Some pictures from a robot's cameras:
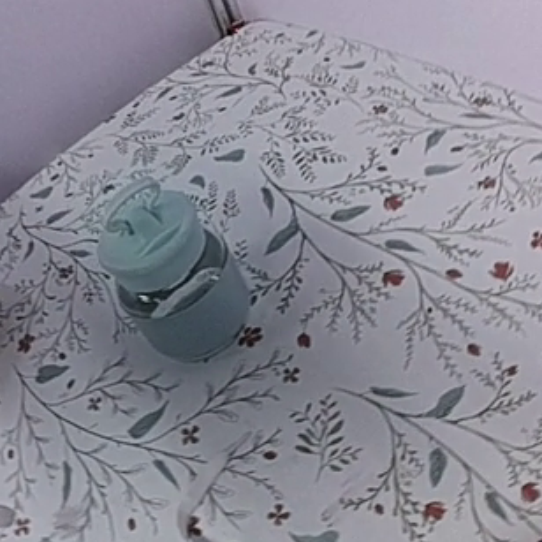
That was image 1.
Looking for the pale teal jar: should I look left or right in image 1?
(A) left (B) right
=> (A) left
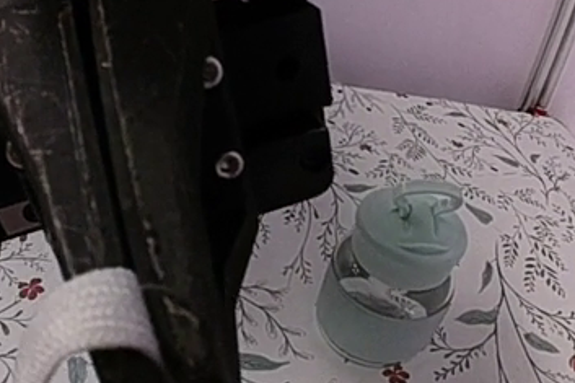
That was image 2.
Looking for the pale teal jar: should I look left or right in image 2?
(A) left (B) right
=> (B) right
